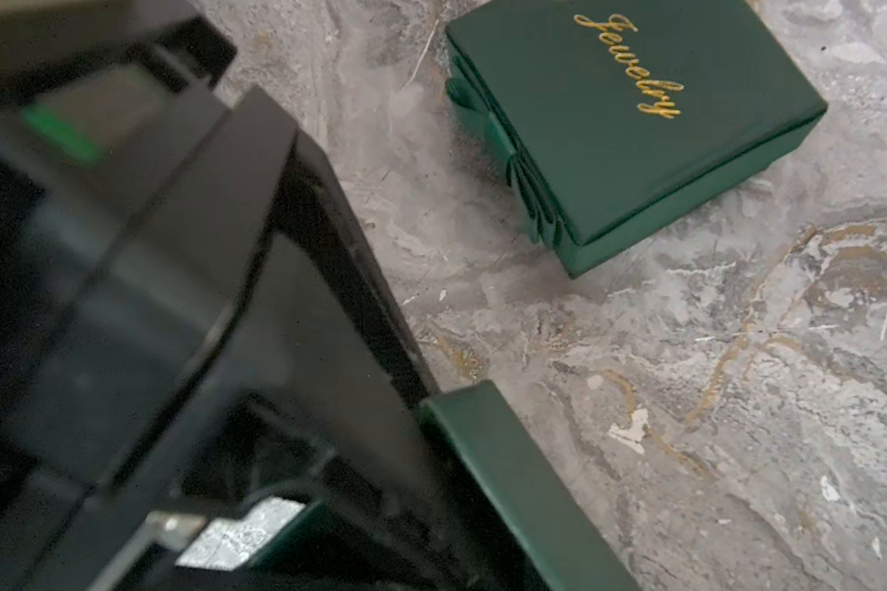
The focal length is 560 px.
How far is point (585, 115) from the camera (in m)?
0.170
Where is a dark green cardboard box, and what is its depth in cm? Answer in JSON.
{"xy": [635, 96], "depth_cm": 17.0}
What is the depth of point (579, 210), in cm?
16.2
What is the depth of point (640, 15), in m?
0.176
